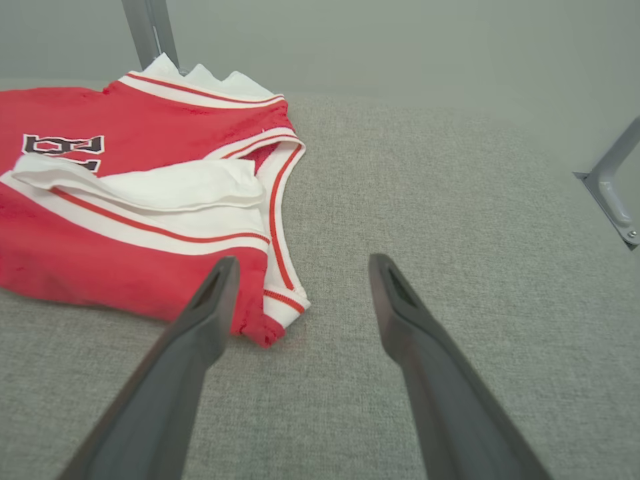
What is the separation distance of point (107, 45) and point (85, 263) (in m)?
0.629

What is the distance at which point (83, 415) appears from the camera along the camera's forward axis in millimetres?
128

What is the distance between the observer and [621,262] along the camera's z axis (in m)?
0.233

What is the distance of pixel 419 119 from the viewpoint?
12.73 inches

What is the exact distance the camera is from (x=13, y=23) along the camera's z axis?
523 mm

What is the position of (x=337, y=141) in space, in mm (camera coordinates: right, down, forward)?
(15, -83, 278)

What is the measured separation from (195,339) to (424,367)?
0.052 meters

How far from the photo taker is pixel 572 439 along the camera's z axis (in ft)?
0.501

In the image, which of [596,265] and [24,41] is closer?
[596,265]

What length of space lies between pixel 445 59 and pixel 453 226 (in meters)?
0.520

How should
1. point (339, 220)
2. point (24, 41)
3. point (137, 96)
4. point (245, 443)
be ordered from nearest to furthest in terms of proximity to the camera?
point (245, 443), point (339, 220), point (137, 96), point (24, 41)

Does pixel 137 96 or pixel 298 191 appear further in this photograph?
pixel 137 96

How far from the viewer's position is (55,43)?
1.827 feet

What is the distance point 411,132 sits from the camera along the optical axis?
0.302 meters

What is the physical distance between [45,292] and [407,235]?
0.668 ft

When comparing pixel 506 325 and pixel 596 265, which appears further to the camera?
pixel 596 265

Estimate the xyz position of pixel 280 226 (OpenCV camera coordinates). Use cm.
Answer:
(-2.5, -0.8, 20.2)

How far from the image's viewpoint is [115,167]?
21.5 centimetres

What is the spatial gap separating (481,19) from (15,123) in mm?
671

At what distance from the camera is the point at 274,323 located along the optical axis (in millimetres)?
149

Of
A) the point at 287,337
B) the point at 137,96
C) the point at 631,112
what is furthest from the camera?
the point at 631,112

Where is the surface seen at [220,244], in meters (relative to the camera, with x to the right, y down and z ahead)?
(-0.052, 0.002, 0.168)

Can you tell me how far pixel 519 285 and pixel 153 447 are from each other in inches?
8.25
